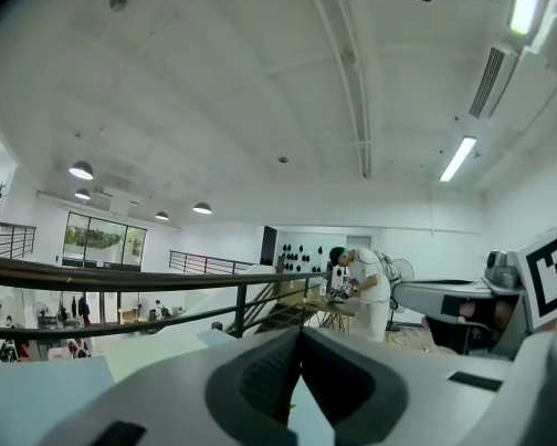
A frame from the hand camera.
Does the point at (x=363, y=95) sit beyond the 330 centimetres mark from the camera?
No
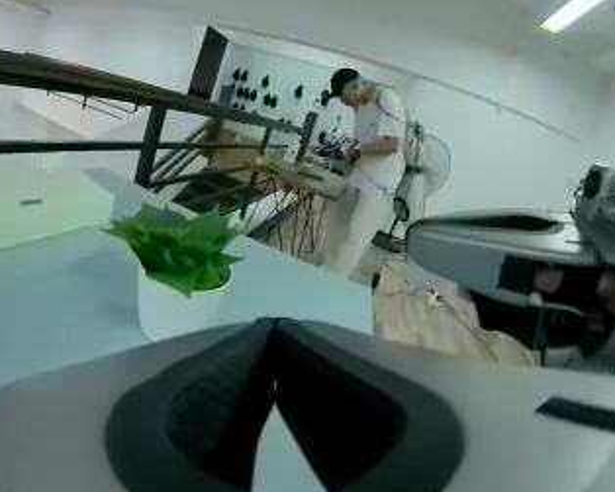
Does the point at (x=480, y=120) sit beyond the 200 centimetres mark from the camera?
Yes
